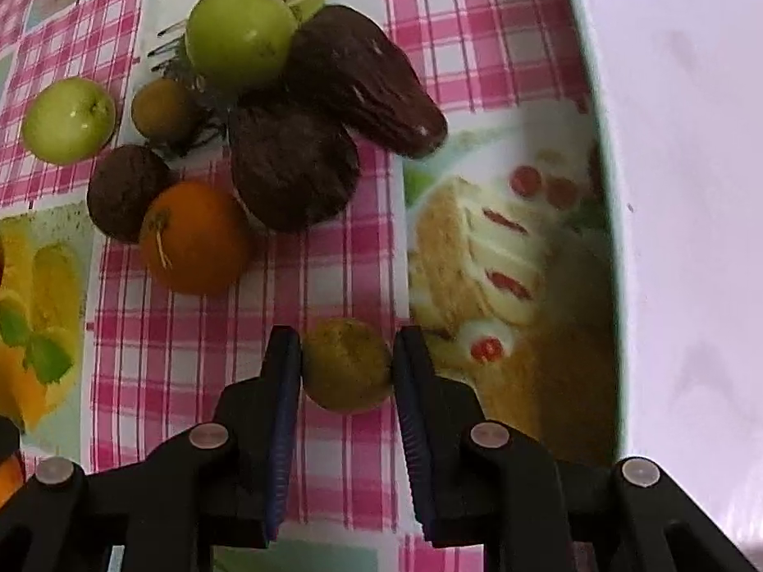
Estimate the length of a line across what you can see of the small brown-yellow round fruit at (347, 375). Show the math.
Actual span ≈ 2.3 cm
Endpoints: (347, 318), (347, 413)
Span in pixels = 413 - 318 = 95 px
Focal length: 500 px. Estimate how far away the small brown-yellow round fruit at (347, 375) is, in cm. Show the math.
Depth = focal length · actual span / span in pixels = 500 · 2.3 / 95 = 12.1 cm
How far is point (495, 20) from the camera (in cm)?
15.7
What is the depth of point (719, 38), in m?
0.12
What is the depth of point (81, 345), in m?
0.18
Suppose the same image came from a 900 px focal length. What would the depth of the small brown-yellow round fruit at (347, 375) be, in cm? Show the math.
Depth = focal length · actual span / span in pixels = 900 · 2.3 / 95 = 21.8 cm
